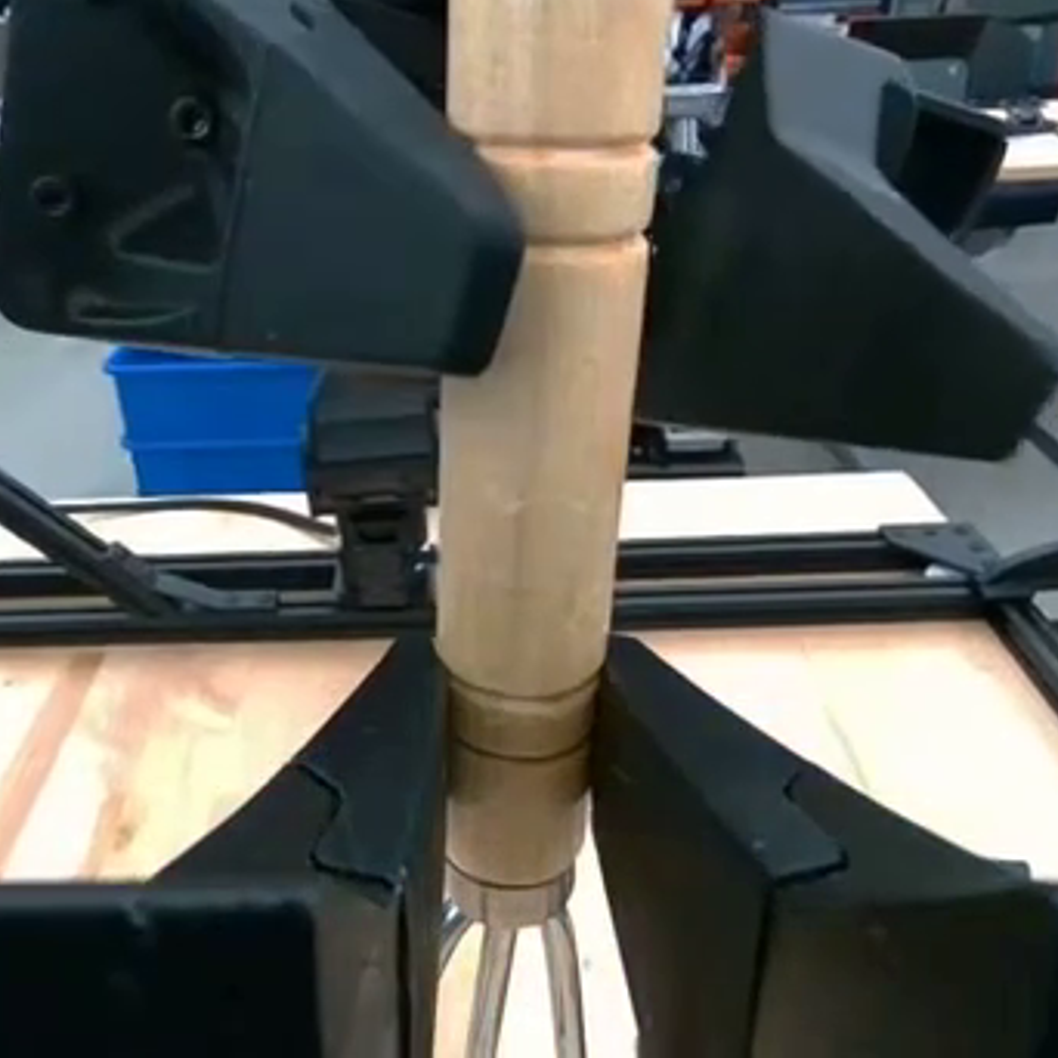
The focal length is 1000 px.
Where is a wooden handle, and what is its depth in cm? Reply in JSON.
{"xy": [561, 7], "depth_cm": 7.1}
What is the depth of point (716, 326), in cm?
13.0
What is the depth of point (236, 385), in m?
2.249
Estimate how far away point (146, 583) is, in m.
0.611
